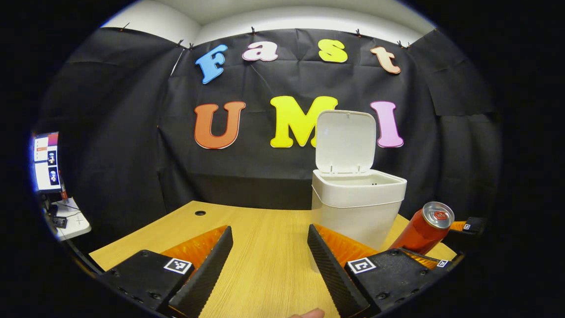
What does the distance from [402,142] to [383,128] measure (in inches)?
5.83

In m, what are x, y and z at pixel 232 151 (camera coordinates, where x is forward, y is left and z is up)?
(0.739, 0.242, 0.045)

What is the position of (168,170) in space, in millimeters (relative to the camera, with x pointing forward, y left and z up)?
(716, 638, -71)

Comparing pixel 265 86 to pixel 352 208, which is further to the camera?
pixel 265 86

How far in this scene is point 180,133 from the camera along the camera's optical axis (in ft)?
2.354

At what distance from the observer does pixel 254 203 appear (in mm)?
733

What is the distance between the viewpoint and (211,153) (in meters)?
0.732

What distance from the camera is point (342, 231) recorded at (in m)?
0.250

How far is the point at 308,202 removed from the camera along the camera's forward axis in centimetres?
72.7

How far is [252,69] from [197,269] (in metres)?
0.947

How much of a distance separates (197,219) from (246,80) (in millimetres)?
808

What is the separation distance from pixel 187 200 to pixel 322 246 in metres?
0.861

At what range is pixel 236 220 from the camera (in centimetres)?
57.2

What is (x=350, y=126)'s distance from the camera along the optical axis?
40.3 cm

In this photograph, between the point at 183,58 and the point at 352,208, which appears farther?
the point at 183,58

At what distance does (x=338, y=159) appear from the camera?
0.414 metres

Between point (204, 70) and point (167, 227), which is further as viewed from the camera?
point (204, 70)

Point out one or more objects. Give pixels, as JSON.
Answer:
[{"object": "monitor", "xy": [47, 161]}]
